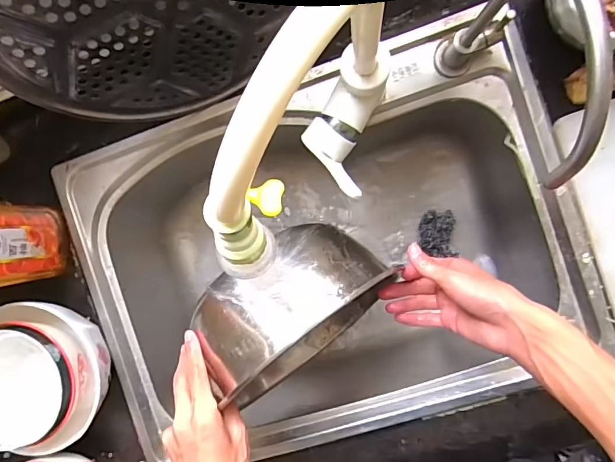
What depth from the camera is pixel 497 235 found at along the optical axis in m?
0.648

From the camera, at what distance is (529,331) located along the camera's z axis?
0.385 m

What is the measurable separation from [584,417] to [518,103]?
12.99 inches

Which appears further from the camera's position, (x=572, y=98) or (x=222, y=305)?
(x=572, y=98)

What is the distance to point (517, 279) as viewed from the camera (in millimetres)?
626

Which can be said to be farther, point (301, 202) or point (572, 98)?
point (301, 202)

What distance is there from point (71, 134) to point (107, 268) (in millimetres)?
171

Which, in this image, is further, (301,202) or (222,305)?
(301,202)

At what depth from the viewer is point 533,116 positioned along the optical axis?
0.499m

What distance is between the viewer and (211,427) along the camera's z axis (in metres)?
0.382

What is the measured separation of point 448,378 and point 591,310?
0.578 ft

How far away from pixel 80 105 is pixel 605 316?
60.1cm

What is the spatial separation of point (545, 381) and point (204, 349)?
0.306m

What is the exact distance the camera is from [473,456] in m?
0.522

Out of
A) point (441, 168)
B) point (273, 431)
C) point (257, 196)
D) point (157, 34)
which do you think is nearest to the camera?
point (257, 196)

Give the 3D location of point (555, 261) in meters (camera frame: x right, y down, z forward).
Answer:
(0.285, 0.035, 0.514)

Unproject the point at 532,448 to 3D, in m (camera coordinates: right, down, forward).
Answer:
(0.254, 0.245, 0.499)

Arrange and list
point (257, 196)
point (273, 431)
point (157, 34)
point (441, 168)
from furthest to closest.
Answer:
1. point (441, 168)
2. point (273, 431)
3. point (157, 34)
4. point (257, 196)

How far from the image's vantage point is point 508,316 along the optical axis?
1.293 feet

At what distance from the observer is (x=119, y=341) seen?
0.558m

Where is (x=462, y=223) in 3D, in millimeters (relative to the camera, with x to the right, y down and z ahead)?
(238, -12, 681)

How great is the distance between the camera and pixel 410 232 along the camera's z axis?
0.700 metres

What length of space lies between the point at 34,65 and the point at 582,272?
583mm
